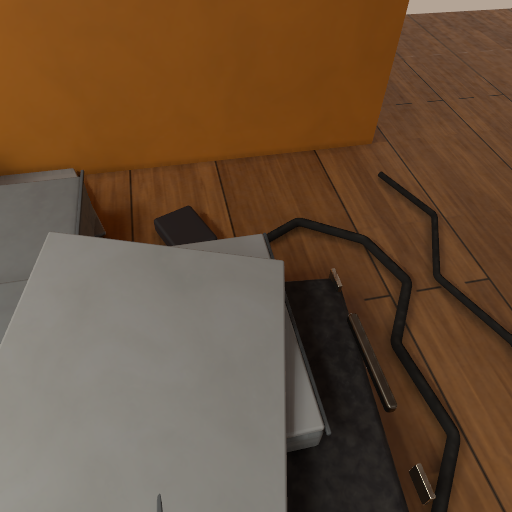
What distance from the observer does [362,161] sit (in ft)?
8.95

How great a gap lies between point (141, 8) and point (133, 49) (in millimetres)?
193

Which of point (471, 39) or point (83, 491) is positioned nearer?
point (83, 491)

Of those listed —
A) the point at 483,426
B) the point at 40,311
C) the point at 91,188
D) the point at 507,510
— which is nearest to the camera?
the point at 40,311

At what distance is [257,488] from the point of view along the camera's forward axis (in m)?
1.13

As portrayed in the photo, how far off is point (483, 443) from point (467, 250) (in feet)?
3.29

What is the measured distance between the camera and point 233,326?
1405 millimetres

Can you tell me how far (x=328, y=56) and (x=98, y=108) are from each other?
1272 millimetres

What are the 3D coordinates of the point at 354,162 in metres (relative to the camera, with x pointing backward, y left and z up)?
(-2.719, -0.622, 0.590)

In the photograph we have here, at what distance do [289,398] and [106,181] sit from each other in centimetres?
177.5

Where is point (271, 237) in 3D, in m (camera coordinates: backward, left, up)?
(-2.203, -0.079, 0.095)

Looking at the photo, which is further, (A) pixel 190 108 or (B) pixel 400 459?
(A) pixel 190 108

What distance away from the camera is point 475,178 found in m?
2.64

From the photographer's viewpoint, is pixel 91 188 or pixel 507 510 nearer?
pixel 507 510

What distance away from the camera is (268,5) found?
209.5cm

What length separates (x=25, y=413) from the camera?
114.7 centimetres

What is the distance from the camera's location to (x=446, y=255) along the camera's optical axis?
2206 millimetres

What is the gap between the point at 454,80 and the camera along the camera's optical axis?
3.50 meters

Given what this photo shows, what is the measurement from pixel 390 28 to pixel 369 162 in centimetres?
75.3

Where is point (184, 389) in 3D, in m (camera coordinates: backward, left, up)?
(-1.255, 0.208, -0.389)

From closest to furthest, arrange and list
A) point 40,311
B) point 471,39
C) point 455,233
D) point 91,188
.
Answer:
1. point 40,311
2. point 455,233
3. point 91,188
4. point 471,39

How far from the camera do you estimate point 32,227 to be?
6.052ft

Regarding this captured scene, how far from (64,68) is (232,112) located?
2.911 feet
